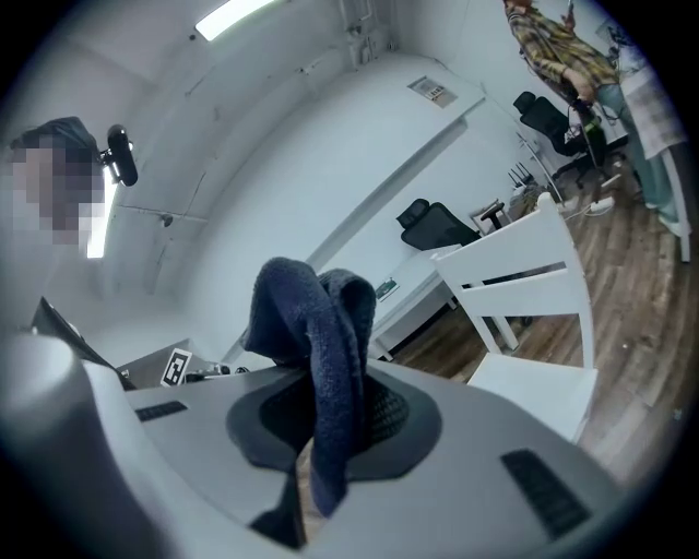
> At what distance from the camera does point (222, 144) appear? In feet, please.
4.2 ft
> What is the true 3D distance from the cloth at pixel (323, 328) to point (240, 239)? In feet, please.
7.3 ft
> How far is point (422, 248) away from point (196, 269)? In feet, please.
9.9 ft
